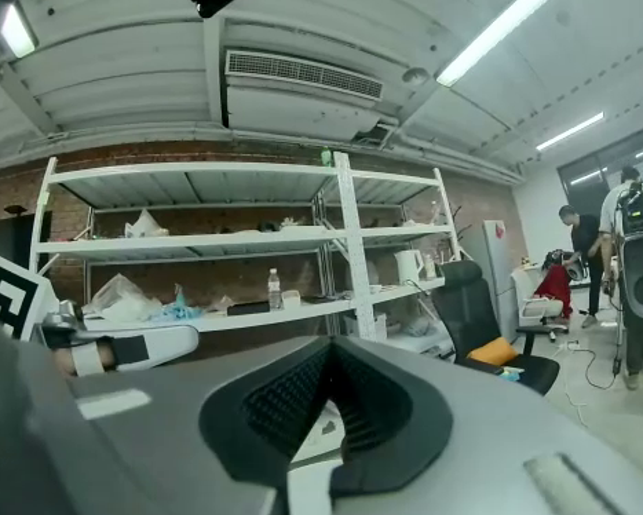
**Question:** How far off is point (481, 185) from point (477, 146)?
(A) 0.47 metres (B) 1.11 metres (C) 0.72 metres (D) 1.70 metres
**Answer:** C

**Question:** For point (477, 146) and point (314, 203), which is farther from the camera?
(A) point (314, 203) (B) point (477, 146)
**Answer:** B

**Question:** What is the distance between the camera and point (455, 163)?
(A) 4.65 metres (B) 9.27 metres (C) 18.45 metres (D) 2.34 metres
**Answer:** D

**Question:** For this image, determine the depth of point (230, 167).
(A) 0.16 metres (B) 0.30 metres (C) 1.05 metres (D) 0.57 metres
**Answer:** C

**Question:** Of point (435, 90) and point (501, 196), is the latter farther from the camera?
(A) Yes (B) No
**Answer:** A

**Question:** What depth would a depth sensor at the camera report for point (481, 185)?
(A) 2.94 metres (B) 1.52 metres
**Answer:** A

